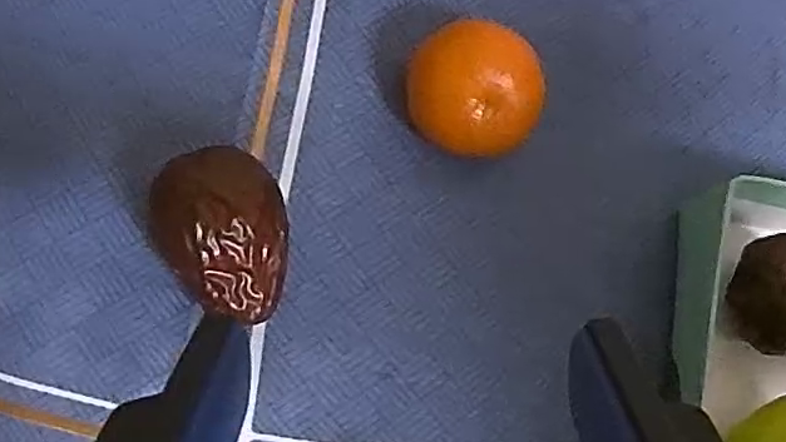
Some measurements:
- If the arm must grab whichever item is horizontally nearer the right edge of the image, which does it take, the mandarin at pixel [473, 87] or the wrinkled red date?
= the mandarin
- Calling sorted(objects, key=lambda o: o.y) on pixel coordinates with y pointing down, which is first, the wrinkled red date or the mandarin at pixel [473, 87]?
= the mandarin
- Turned upside down by a half turn, would the image show the wrinkled red date in its right half?
= yes
